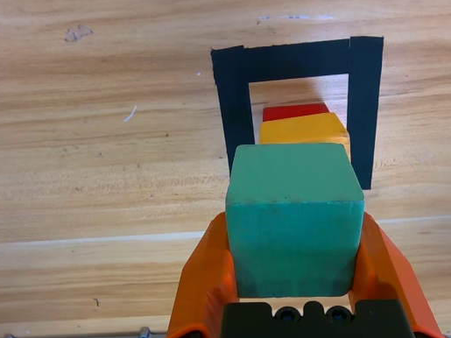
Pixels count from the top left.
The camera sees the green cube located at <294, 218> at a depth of 10.1 centimeters.
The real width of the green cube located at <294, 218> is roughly 4.0 centimeters.
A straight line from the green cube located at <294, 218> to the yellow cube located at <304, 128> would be 7.7 centimeters long.
